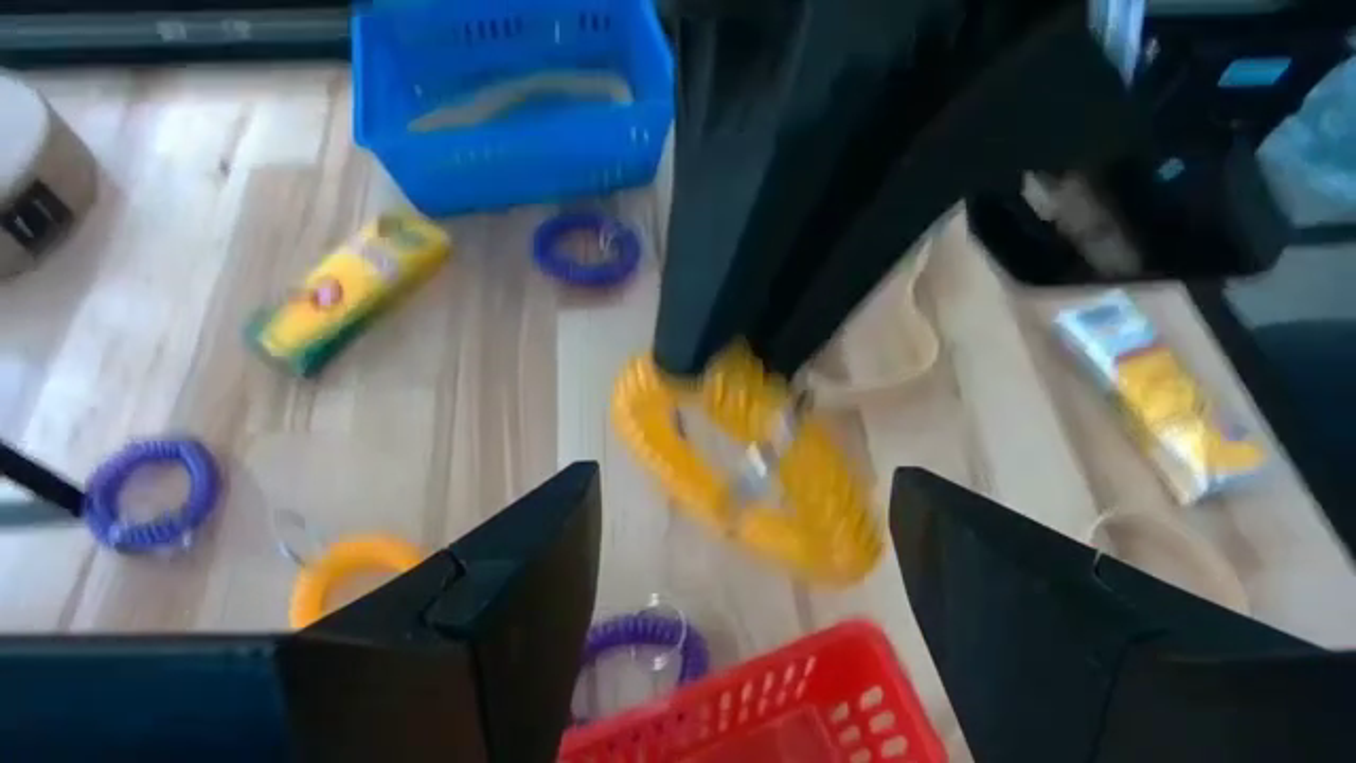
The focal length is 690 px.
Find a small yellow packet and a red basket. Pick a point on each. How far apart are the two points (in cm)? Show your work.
Small yellow packet: at (1202, 448), depth ~ 27.4 cm
Red basket: at (816, 702), depth ~ 23.3 cm
Offset in the image plane ~ 18.4 cm
Depth offset = 27.4 - 23.3 = 4.1 cm
Distance = sqrt(offset in the image plane**2 + depth offset**2) = sqrt(18.4**2 + 4.1**2) = 18.9 cm
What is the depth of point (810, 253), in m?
0.102
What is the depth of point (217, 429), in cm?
29.0
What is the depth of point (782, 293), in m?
0.102
